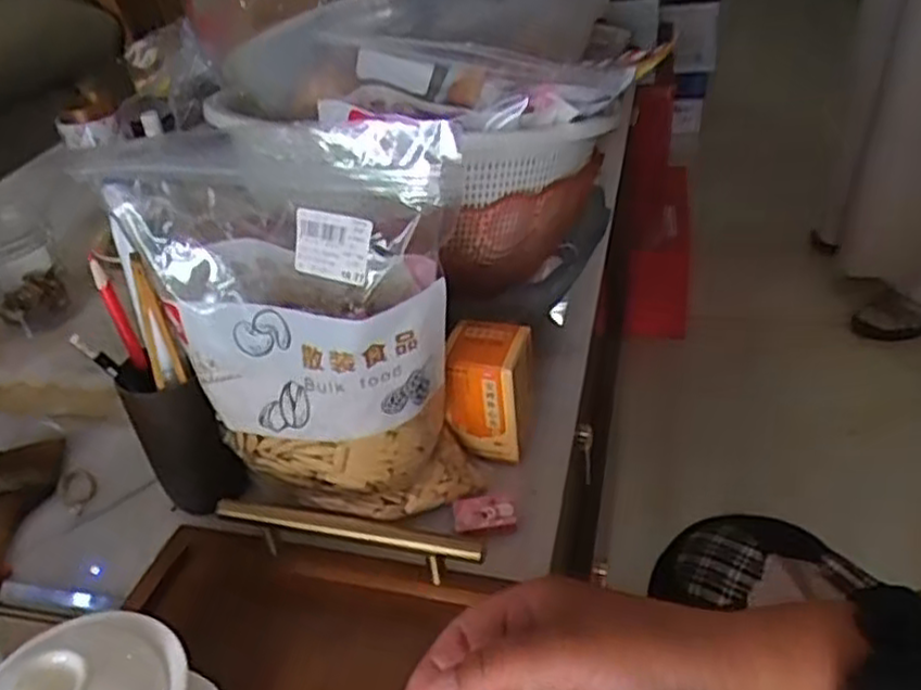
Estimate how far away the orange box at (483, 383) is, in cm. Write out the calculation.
Opposite edges: (488, 321), (488, 459)
True size ≈ 8.8 cm
Apparent size = 459 − 321 = 138 px
Focal length ≈ 800 px
Depth = focal length × true size / apparent size = 800 × 8.8 / 138 = 51.0 cm
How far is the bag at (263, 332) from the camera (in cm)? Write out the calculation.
Opposite edges: (68, 167), (456, 167)
True size ≈ 20.9 cm
Apparent size = 456 − 68 = 388 px
Depth = focal length × true size / apparent size = 800 × 20.9 / 388 = 43.1 cm
